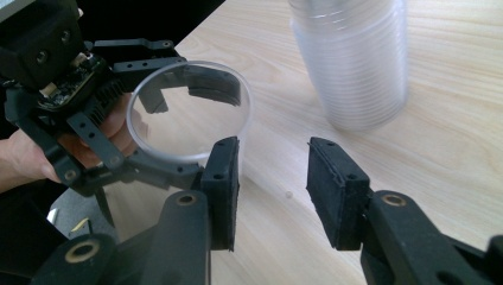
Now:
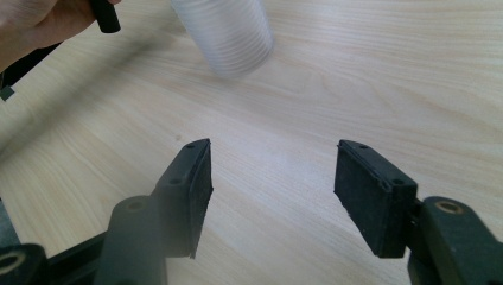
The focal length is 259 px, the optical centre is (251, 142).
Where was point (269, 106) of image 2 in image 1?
[407, 179]
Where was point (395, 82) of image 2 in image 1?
out of view
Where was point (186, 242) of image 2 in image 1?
on the gripper
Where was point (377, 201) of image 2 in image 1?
on the gripper
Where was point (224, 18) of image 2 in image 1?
[365, 73]
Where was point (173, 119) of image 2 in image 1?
[282, 169]
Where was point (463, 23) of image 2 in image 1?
out of view
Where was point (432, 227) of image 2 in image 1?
on the gripper
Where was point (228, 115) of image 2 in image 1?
hidden
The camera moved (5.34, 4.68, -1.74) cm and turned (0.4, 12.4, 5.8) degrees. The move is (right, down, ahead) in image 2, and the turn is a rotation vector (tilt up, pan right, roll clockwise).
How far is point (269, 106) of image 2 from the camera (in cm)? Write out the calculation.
In image 1: (407, 179)
Lens distortion: small
Corrected for the turn = (407, 179) rotated by (-0.4, -12.4, -5.8) degrees = (341, 165)
Shift in x = 341 - 269 = 72 px
Pixels from centre = 341 - 251 = 90 px
Depth = (focal length · move right - pixels from centre · move ahead) / shift = (259 · 5.34 - 90 · (-1.74)) / 72 = (1383.06 - (-156.6)) / 72 = 1539.66 / 72 = 21.4 cm
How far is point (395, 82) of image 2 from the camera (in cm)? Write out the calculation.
In image 1: out of view, so can't triangulate
Depth by eye ≈ 18.2 cm
